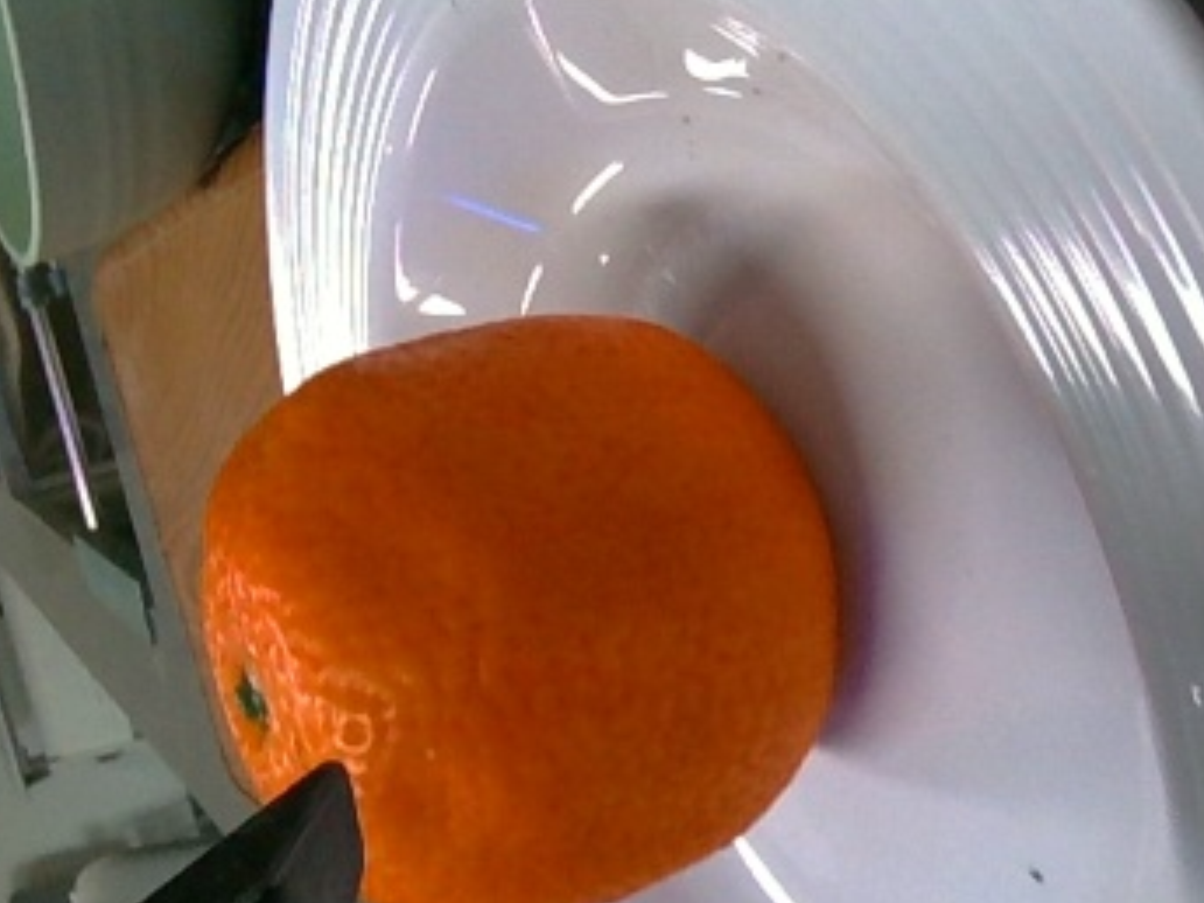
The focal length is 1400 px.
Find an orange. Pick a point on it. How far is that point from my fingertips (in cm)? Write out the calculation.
Where the fingertips would meet: pixel (898, 799), depth ~ 10.0 cm
Orange: pixel (519, 558), depth ~ 14.2 cm
Forward = object depth - fingertip depth = 14.2 - 10.0 = 4.2 cm
Right of the fingertips ~ -3.5 cm
Down from the fingertips ~ -1.5 cm
Distance = sqrt(forward**2 + right**2 + down**2) = sqrt(4.2**2 + (-3.5)**2 + (-1.5)**2) = 5.7 cm
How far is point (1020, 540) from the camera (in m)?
0.143
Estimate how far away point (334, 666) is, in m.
0.138
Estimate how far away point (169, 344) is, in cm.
50.5
